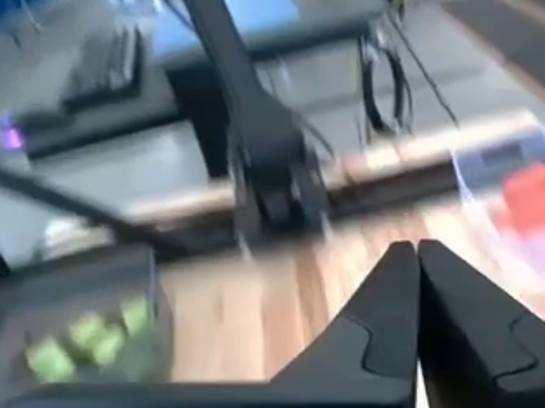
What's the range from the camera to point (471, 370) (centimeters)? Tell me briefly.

Point (471, 370) is at a depth of 6.3 cm.

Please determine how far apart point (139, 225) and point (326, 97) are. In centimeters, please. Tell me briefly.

Point (139, 225) and point (326, 97) sit about 261.2 cm from each other.

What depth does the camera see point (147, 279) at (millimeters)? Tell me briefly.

From the viewpoint of this photo, point (147, 279) is 623 mm away.

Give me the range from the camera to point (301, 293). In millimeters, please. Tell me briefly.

Point (301, 293) sits 644 mm from the camera.

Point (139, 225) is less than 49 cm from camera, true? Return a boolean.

false

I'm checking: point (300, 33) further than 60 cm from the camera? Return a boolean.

true

